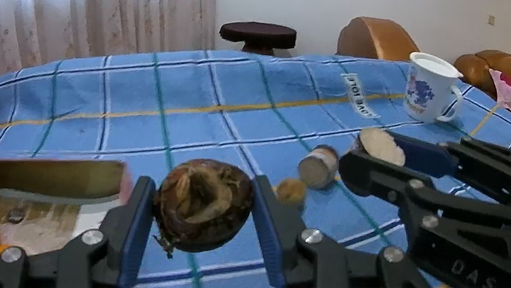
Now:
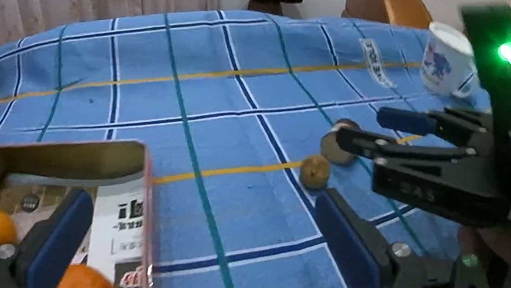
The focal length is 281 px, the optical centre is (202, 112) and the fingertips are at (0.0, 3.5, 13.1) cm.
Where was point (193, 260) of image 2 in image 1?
[167, 273]
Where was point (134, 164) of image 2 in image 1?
[116, 184]
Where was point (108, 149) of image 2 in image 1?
[95, 168]
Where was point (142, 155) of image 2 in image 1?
[123, 175]
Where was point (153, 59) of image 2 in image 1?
[141, 94]
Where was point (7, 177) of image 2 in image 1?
out of view
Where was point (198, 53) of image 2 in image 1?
[184, 90]
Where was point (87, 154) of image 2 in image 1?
[75, 173]
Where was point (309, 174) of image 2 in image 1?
[285, 196]
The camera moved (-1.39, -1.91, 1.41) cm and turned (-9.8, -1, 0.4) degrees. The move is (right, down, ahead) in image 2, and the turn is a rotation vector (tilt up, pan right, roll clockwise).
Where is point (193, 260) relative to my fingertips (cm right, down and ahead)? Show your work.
Match in image 1: (167, 273)
Lens distortion: too large to triangulate
Depth ≈ 16.7 cm
Right of the camera ≈ -0.6 cm
Down from the camera ≈ 9.7 cm
From the fingertips = (right, down, depth) - fingertips = (-0.6, 9.7, 16.7) - (0.0, 3.5, 13.1) = (-0.6, 6.2, 3.6) cm
Between the fingers? no
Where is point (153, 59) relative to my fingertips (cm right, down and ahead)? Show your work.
Match in image 1: (141, 94)
Lens distortion: too large to triangulate
Depth ≈ 35.9 cm
Right of the camera ≈ -6.4 cm
Down from the camera ≈ -7.0 cm
From the fingertips = (right, down, depth) - fingertips = (-6.4, -7.0, 35.9) - (0.0, 3.5, 13.1) = (-6.4, -10.5, 22.8) cm
Between the fingers? no
